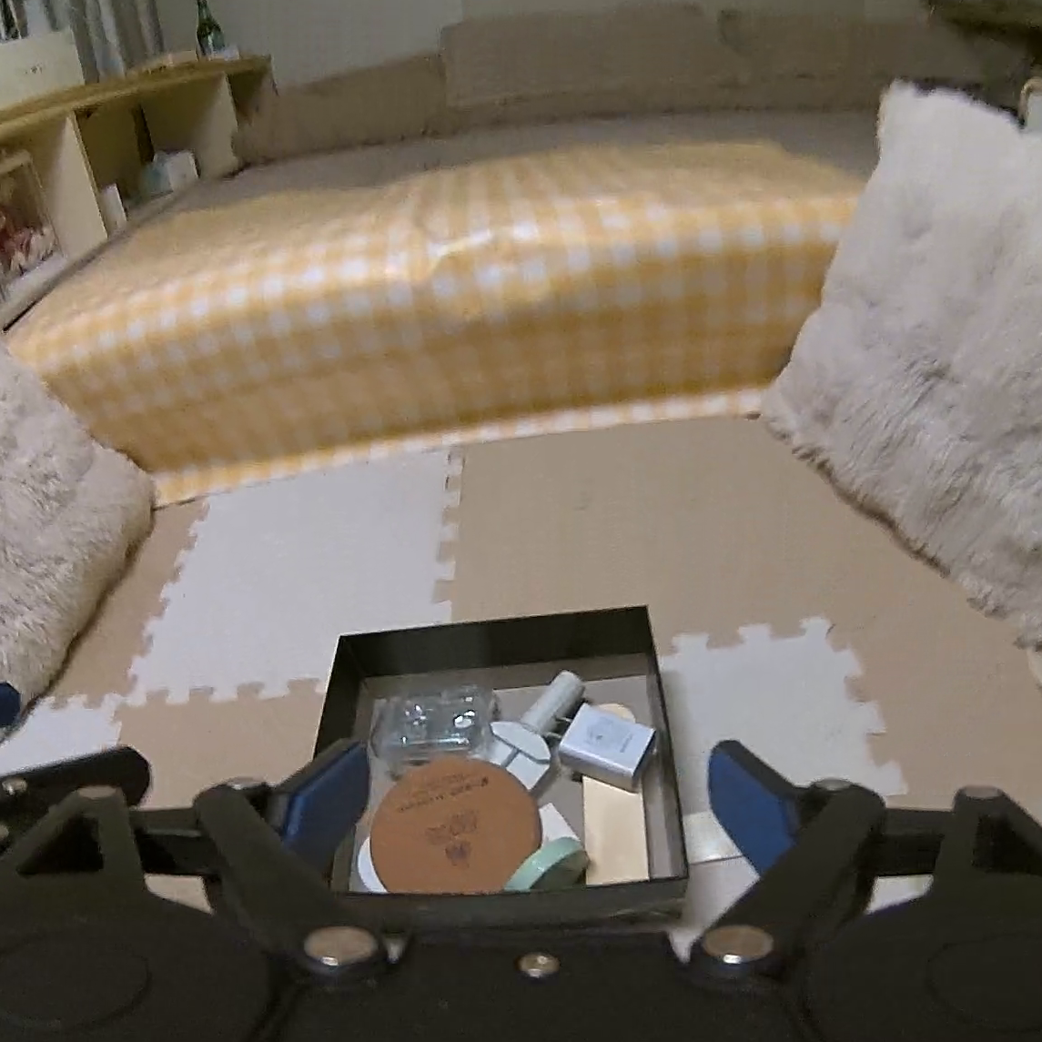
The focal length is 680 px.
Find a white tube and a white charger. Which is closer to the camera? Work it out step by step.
White tube: pixel (556, 697), depth ~ 41.4 cm
White charger: pixel (607, 743), depth ~ 37.4 cm
Depths: 37.4 < 41.4
Answer: white charger
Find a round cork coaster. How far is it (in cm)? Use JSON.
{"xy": [452, 827], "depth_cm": 35.5}
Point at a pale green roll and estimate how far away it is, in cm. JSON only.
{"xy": [548, 865], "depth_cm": 31.1}
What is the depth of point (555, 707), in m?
0.41
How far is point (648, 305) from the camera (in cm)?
56.3
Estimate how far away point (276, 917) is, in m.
0.06
